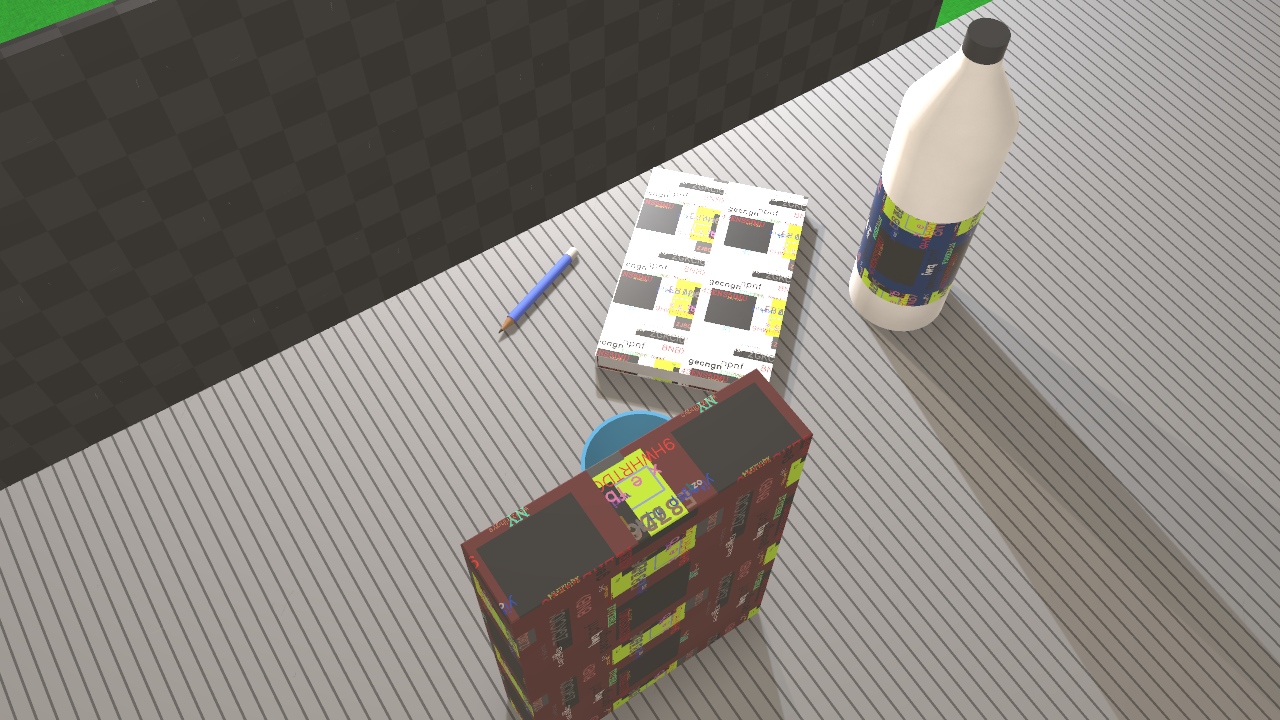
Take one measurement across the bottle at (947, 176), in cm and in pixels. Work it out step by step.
Actual size ≈ 8.5 cm
Endpoints: (888, 151), (989, 194)
Size in the image = √((989 - 888)² + (194 - 151)²) = 110 px
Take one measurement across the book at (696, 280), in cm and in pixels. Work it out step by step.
Actual size ≈ 15.1 cm
Endpoints: (623, 265), (785, 300)
Size in the image = √((785 - 623)² + (300 - 265)²) = 166 px
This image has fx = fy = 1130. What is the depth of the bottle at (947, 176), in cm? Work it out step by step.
Depth = focal length × actual size / size in the image = 1130 × 8.5 / 110 = 87.3 cm
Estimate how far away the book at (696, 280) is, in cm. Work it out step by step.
Depth = focal length × actual size / size in the image = 1130 × 15.1 / 166 = 102.8 cm
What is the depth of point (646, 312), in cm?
100.6
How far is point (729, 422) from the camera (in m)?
0.63
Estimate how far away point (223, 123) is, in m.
1.17
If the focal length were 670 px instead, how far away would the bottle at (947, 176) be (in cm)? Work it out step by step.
Depth = focal length × actual size / size in the image = 670 × 8.5 / 110 = 51.8 cm
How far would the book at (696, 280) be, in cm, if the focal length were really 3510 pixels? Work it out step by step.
Depth = focal length × actual size / size in the image = 3510 × 15.1 / 166 = 319.3 cm
